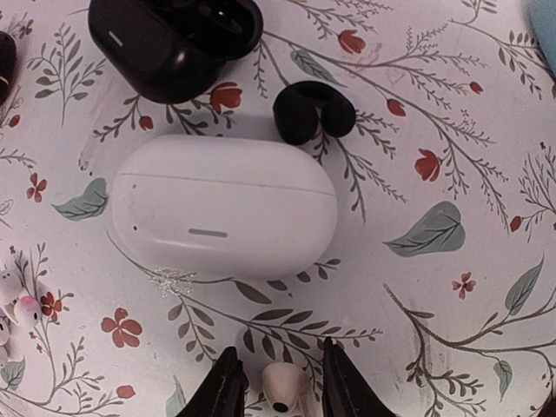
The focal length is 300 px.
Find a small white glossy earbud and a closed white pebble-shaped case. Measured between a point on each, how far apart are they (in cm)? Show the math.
Small white glossy earbud: pixel (281, 388), depth ≈ 8.3 cm
Closed white pebble-shaped case: pixel (224, 204), depth ≈ 7.4 cm
Offset across the image ≈ 6.1 cm
Depth offset = 8.3 - 7.4 = 0.9 cm
Straight-line distance = sqrt(offset across the image^2 + depth offset^2) = sqrt(6.1^2 + 0.9^2) = 6.2 cm
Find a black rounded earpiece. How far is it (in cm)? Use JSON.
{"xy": [313, 109], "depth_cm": 8.8}
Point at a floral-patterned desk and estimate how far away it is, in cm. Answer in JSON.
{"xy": [417, 287], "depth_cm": 9.8}
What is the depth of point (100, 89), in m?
0.10
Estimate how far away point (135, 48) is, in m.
0.07
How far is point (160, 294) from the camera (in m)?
0.10
